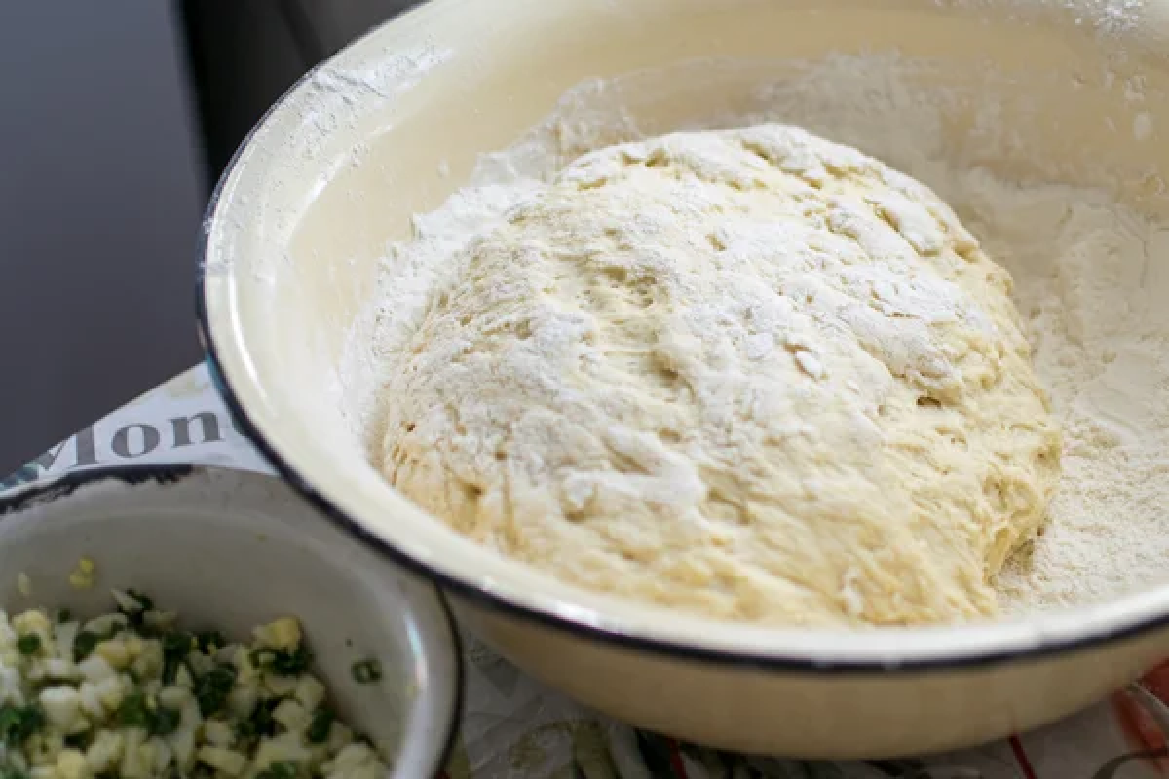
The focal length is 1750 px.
Q1. What's the distance to the raw yeast dough at pixel [731, 388] from the camera position?
A: 261 millimetres
B: 131 millimetres
C: 66 millimetres
D: 517 millimetres
A1. D: 517 millimetres

Q2. Range to the spot at pixel [823, 409]?
A: 517 millimetres
B: 286 millimetres
A2. A: 517 millimetres

Q3. Depth reading at the spot at pixel [499, 353]?
A: 535 millimetres
B: 1085 millimetres
A3. A: 535 millimetres

